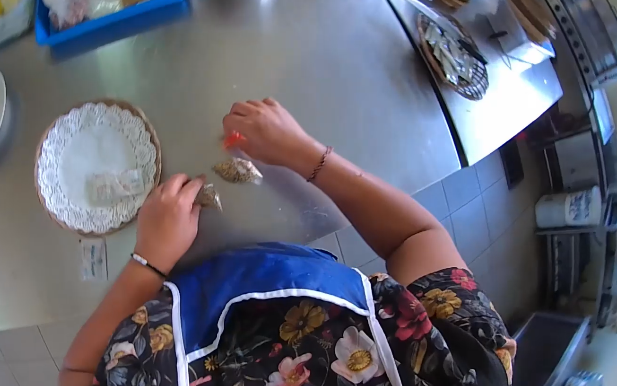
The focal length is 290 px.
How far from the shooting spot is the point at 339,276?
25.2cm

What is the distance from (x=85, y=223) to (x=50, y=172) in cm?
10.6

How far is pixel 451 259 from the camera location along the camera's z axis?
0.945ft

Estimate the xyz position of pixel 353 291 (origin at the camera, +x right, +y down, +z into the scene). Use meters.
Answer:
(0.040, 0.082, 0.235)

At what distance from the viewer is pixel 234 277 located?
0.255m

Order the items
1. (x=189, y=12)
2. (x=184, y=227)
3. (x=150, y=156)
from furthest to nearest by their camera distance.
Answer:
(x=189, y=12)
(x=150, y=156)
(x=184, y=227)

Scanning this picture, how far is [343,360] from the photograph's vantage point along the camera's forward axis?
0.191 metres

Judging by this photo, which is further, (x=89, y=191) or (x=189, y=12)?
(x=189, y=12)

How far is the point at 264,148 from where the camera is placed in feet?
1.246

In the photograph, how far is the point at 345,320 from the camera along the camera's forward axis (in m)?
0.214

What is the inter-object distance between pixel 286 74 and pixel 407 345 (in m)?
0.631

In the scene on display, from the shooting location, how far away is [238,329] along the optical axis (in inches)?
8.78

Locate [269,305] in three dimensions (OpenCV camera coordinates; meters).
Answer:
(-0.030, 0.096, 0.236)

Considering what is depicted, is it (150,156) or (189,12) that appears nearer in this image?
(150,156)

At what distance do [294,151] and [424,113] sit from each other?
369 mm

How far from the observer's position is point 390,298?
0.765ft

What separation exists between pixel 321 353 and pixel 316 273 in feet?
0.224

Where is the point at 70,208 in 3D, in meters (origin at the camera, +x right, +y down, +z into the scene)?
(-0.354, 0.031, 0.332)

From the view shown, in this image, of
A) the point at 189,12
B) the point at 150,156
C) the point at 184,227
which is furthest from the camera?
the point at 189,12

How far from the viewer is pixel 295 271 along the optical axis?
0.771ft

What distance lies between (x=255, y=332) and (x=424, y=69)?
2.131 ft

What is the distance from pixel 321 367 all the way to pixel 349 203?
227 millimetres
